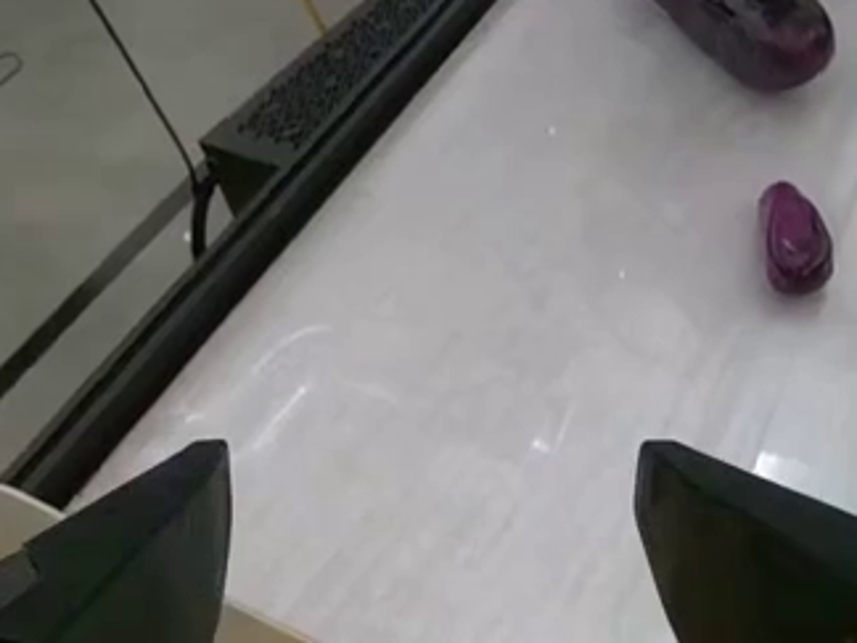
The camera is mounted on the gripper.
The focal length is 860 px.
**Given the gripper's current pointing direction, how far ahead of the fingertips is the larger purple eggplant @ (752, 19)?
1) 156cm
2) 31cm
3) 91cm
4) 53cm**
2)

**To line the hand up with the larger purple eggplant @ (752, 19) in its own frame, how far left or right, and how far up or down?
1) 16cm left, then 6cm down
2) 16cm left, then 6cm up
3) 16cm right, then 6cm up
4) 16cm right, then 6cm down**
3)

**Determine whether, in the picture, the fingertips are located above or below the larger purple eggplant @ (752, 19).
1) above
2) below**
2)

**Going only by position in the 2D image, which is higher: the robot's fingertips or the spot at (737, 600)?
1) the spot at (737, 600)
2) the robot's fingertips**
2)

